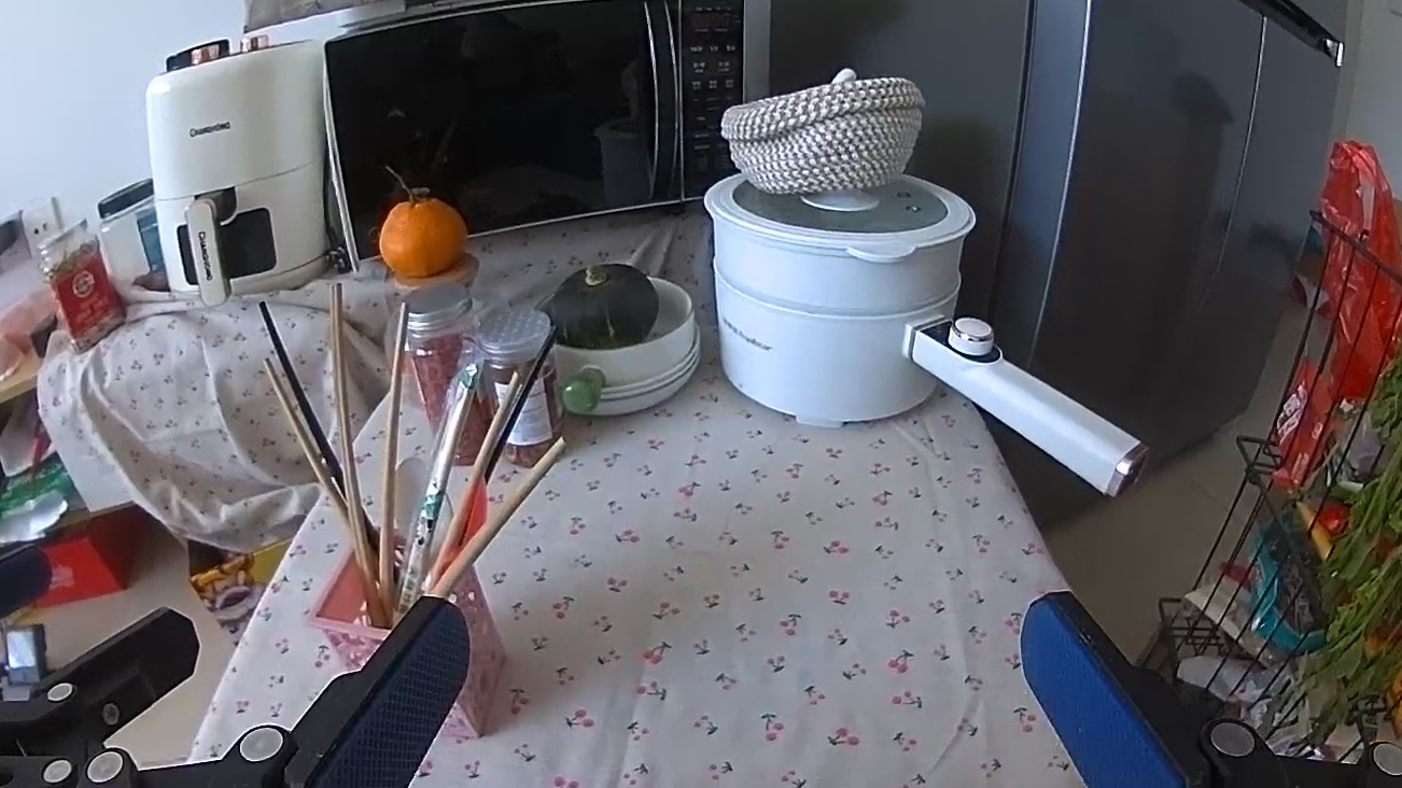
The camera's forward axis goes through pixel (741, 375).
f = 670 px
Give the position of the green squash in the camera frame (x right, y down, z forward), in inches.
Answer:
(-5.0, -3.6, 22.4)
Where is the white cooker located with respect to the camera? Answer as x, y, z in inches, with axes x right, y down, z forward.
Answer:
(2.7, -3.6, 19.7)
